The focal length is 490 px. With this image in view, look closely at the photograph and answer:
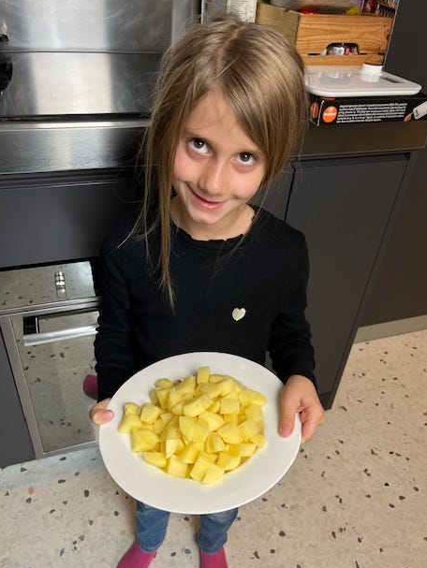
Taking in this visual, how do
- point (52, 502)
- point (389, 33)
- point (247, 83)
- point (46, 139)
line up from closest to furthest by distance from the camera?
1. point (247, 83)
2. point (46, 139)
3. point (389, 33)
4. point (52, 502)

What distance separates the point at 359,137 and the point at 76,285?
626mm

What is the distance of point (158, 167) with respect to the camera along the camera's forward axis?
756 mm

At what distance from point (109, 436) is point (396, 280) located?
1176mm

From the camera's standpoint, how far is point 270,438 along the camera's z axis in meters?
0.76

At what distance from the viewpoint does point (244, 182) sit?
0.71 metres

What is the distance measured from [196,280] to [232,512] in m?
0.52

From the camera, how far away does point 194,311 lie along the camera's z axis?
89 centimetres

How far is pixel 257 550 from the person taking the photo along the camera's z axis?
1.19 meters

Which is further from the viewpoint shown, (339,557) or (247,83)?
(339,557)

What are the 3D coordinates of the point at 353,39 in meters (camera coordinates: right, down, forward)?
(0.29, -0.50, 1.01)

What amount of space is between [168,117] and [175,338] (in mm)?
401

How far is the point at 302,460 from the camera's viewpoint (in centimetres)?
139

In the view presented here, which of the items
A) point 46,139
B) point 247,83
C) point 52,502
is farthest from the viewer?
point 52,502

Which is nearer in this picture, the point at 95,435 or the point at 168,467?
the point at 168,467

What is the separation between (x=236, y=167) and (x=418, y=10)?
0.71m

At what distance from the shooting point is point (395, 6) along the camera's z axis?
1.00m

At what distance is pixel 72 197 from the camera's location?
0.87 m

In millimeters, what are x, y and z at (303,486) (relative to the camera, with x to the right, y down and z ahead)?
(244, 545, 1328)

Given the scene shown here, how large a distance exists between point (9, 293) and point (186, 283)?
1.17 feet

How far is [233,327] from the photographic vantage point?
92 cm

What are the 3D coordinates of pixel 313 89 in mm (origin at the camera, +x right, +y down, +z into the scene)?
(173, -338, 859)

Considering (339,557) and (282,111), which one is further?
(339,557)
